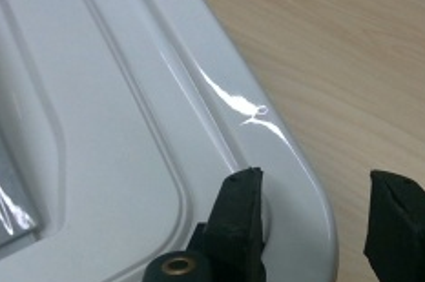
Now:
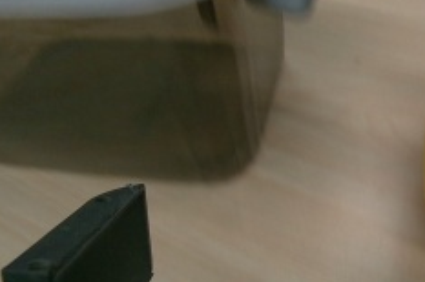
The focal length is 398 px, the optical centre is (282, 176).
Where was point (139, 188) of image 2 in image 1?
on the gripper
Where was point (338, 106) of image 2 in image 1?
out of view
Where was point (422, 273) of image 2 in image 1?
out of view
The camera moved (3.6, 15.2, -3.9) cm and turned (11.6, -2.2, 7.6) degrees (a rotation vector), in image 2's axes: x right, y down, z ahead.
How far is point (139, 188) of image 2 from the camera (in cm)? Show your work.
In image 1: it moves with the camera, so can't triangulate
Depth by eye ≈ 8.4 cm
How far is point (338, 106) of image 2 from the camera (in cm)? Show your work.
In image 1: out of view, so can't triangulate
Depth by eye ≈ 24.7 cm
